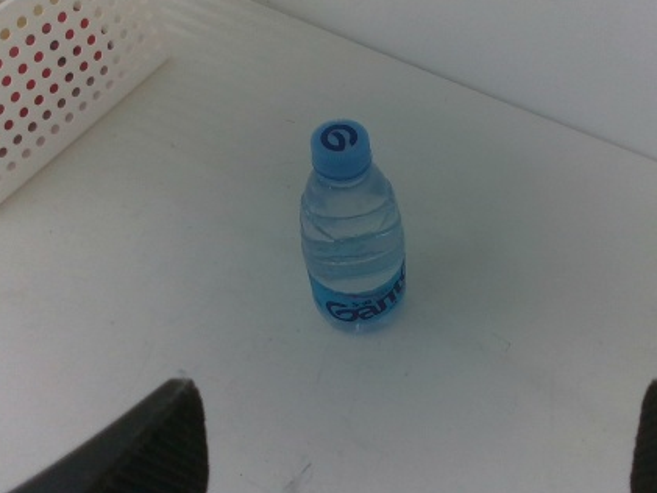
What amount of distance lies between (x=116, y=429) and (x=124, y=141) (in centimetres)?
55.5

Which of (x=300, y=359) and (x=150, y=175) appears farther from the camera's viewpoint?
(x=150, y=175)

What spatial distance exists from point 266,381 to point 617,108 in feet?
1.16

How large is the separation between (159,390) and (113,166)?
52.2 cm

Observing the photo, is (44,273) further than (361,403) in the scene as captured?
Yes

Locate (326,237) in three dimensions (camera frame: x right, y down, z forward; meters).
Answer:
(-0.001, -0.005, 0.412)

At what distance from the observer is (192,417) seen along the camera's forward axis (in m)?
0.11

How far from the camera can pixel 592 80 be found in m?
0.56

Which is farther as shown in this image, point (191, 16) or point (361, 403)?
point (191, 16)

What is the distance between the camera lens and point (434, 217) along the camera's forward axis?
0.55 metres

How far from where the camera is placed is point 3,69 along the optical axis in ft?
1.70

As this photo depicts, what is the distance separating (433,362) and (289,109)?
279 millimetres

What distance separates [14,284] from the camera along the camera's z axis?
0.53 meters

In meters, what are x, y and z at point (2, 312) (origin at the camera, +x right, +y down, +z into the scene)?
(-0.231, 0.047, 0.519)

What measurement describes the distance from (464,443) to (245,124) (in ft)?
1.11

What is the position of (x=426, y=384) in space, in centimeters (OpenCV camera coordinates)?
(6.5, 9.1, 46.2)

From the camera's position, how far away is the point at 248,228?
0.55 meters

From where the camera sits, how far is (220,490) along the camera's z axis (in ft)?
1.41

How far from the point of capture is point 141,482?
0.306 feet

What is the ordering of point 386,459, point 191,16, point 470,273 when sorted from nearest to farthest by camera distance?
point 386,459 < point 470,273 < point 191,16

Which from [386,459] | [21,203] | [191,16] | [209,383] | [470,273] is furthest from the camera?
[191,16]

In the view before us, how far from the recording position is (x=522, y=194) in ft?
1.82

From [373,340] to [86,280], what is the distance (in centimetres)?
21.7
